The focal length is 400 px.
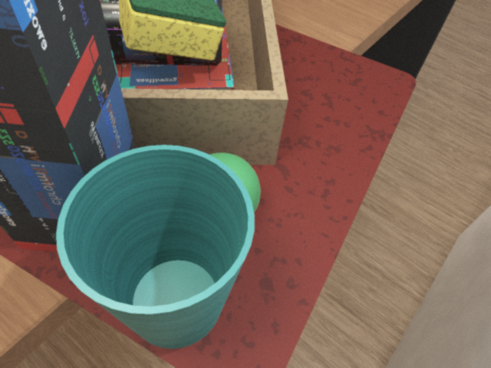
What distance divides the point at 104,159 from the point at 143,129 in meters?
0.073

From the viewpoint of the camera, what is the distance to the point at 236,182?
199 millimetres

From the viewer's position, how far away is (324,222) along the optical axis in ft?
1.039

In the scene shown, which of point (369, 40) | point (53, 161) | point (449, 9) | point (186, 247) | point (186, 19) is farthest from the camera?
point (449, 9)

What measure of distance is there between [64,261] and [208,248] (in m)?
0.106

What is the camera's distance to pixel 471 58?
61.81 inches

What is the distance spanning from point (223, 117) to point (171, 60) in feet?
0.328

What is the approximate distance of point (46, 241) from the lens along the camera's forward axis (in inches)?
10.81

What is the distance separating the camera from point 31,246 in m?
0.282

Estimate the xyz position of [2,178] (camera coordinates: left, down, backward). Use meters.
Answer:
(0.131, -0.003, -0.216)

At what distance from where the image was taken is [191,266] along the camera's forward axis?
283 mm

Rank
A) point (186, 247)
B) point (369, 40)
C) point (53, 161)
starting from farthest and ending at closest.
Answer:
point (369, 40) > point (186, 247) > point (53, 161)

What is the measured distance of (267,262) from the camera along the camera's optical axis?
293mm

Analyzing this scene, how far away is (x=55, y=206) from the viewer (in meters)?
0.236

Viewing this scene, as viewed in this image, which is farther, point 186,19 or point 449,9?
point 449,9

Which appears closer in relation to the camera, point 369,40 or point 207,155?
point 207,155

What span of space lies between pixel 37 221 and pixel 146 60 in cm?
17.7

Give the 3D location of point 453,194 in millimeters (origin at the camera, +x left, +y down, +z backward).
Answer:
(-605, 30, -1169)

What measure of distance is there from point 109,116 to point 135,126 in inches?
2.51

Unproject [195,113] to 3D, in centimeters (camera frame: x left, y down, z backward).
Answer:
(3.7, -5.1, -29.4)

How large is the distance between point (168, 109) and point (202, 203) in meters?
0.091

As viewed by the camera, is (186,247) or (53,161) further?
(186,247)

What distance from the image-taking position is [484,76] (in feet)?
4.951
